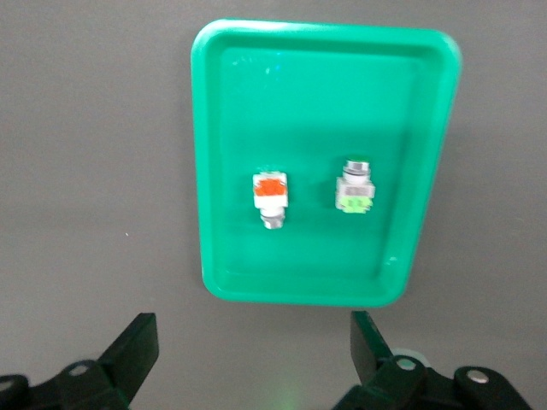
Need depth of the tray from the camera.
35.5 cm
Does the tray stretch wider than 60 cm?
no
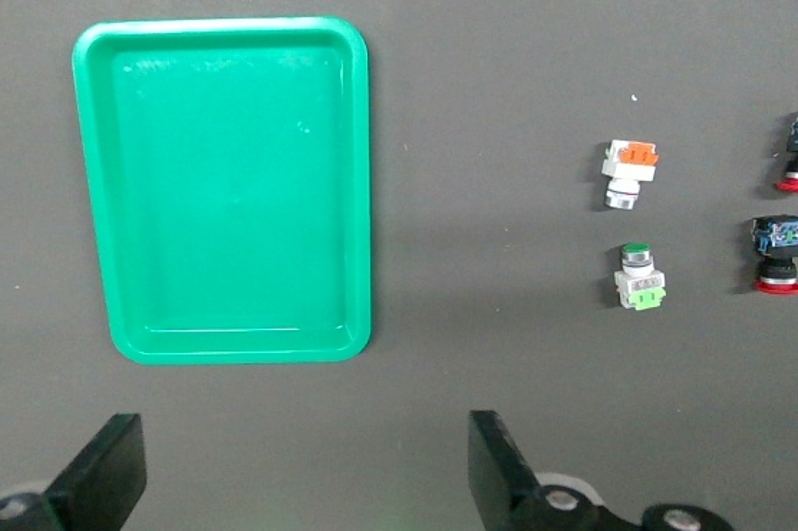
Need depth of the green tray from the camera.
54.9 cm
Does the green tray stretch wider than 50 cm?
no
